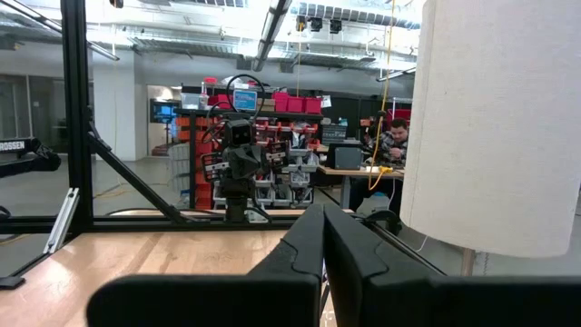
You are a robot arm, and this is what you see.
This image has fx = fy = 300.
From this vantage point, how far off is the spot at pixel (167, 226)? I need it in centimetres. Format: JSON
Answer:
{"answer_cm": 70}
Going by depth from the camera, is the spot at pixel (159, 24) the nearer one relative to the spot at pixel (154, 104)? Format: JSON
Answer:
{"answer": true}
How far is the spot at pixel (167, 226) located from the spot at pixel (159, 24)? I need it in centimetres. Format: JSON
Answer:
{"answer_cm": 411}
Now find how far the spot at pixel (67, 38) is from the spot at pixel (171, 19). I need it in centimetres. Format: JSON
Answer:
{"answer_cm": 396}
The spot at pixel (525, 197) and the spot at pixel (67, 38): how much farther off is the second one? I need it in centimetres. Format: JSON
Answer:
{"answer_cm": 39}
